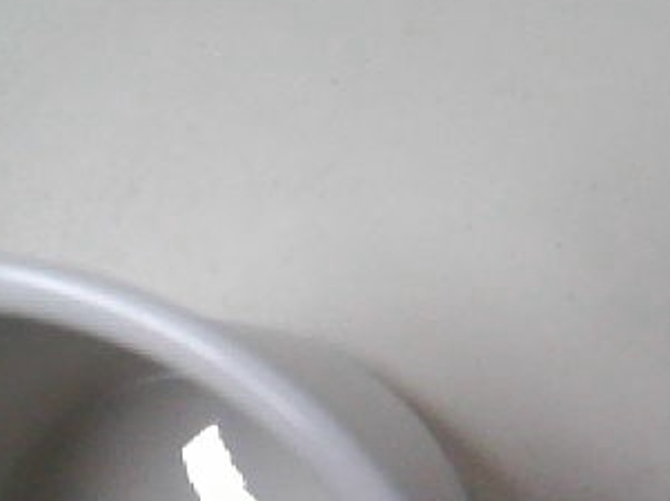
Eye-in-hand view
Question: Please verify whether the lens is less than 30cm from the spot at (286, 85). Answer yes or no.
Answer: yes

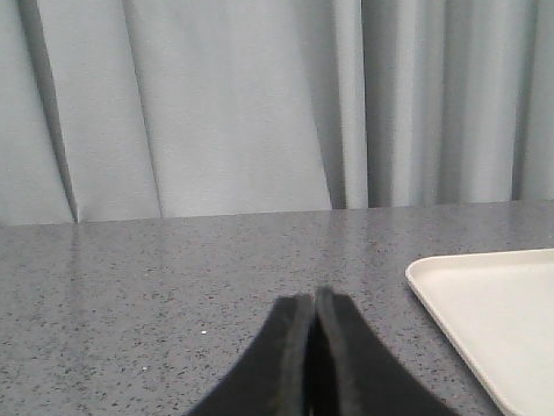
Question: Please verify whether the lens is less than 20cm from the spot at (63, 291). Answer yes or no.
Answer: no

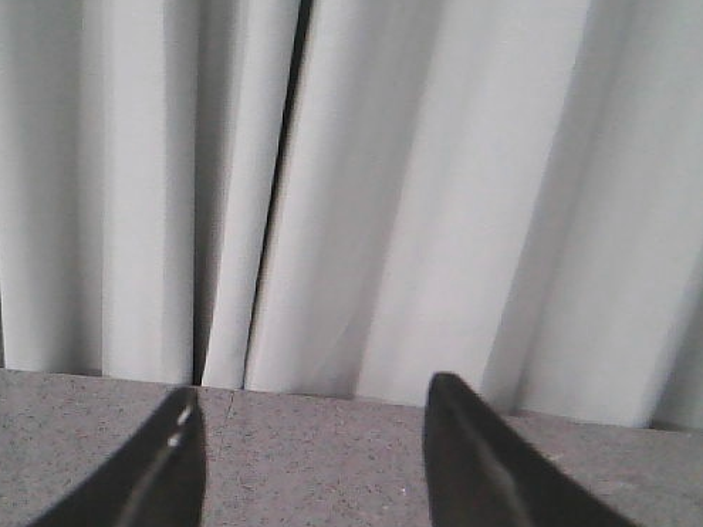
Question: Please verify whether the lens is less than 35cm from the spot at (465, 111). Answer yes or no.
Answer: no

